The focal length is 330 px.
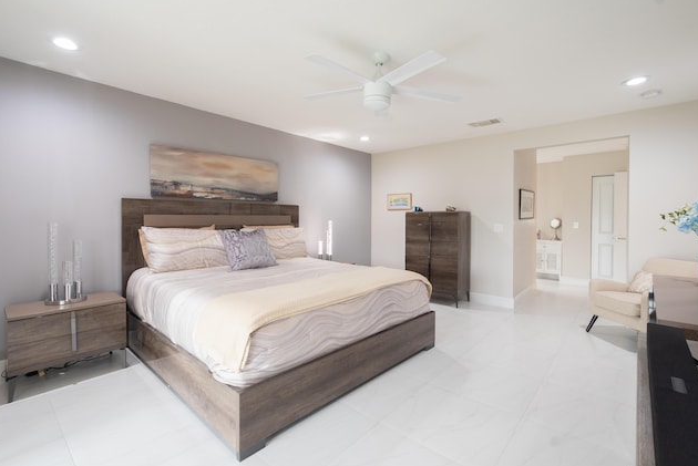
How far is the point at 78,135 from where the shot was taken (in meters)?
3.02

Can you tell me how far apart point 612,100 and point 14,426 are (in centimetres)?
568

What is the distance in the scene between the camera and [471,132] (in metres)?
4.78

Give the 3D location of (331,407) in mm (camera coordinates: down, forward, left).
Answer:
(1200, 2277, 120)

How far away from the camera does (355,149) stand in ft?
19.6

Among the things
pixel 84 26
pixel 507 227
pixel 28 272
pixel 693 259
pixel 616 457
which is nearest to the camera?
pixel 616 457

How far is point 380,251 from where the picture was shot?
6273 mm

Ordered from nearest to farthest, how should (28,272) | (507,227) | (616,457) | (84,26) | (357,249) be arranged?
(616,457), (84,26), (28,272), (507,227), (357,249)

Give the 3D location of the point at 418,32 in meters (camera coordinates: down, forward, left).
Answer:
(-1.36, 2.24, -0.47)

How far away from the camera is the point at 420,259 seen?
5197mm

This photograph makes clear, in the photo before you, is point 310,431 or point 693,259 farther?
point 693,259

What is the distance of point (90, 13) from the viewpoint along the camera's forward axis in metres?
2.07

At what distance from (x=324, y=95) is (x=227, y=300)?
5.54 feet

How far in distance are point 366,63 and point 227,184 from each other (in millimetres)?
2272

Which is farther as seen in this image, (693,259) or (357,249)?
(357,249)

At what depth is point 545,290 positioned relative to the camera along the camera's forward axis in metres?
5.91

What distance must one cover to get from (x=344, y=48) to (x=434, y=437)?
106 inches

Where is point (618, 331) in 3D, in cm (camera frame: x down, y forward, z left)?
(113, 381, -308)

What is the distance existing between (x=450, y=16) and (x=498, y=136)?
3194 millimetres

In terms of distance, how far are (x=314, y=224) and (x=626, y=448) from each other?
4.20m

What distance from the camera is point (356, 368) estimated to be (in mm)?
2430

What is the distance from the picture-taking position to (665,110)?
3.66 meters

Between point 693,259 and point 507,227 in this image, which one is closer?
point 693,259
